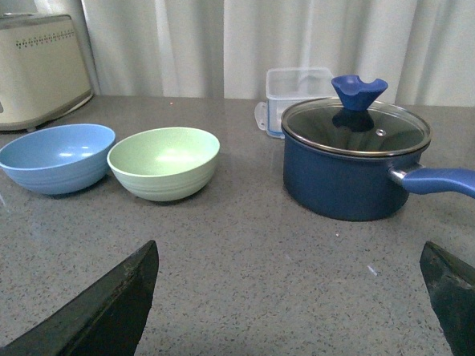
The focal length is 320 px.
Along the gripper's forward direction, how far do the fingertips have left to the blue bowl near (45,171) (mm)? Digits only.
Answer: 234
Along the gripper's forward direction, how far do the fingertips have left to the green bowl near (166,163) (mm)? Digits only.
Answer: 323
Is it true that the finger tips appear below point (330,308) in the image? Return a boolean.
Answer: False
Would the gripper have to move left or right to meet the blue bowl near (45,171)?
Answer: left
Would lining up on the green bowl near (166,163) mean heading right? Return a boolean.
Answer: False
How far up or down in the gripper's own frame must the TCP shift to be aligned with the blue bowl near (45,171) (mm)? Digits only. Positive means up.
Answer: -103
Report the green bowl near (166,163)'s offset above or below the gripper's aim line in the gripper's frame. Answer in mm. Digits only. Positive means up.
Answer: -139
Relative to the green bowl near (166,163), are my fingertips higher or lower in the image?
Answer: Lower
